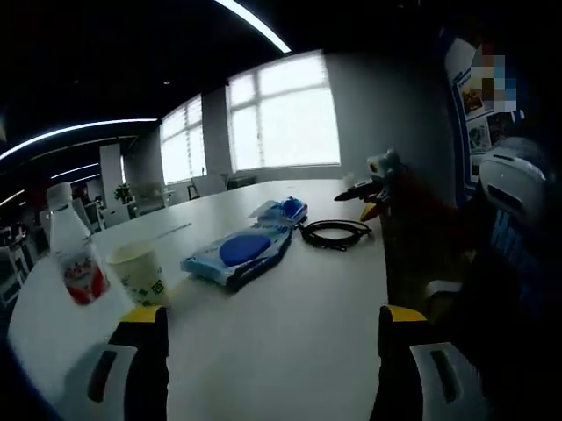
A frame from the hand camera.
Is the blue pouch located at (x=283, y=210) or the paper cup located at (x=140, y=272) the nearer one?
the paper cup

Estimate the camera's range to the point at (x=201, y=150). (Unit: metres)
3.308 m

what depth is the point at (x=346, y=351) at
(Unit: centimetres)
12.8 cm

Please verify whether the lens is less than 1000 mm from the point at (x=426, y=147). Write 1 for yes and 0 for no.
0

